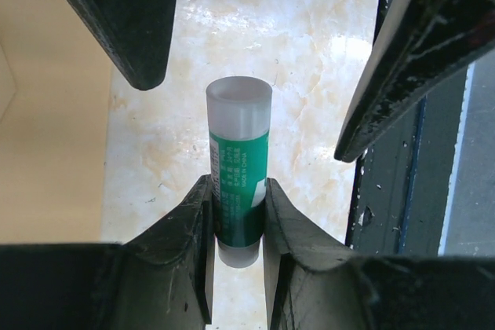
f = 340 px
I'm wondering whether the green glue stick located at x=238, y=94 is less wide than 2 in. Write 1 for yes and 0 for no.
1
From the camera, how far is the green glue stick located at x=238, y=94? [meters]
Roughly 0.097 m from the viewpoint.
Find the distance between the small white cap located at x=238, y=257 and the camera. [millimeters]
About 128 mm.
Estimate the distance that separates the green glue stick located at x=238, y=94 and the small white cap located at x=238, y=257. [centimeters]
I get 6.5 cm.
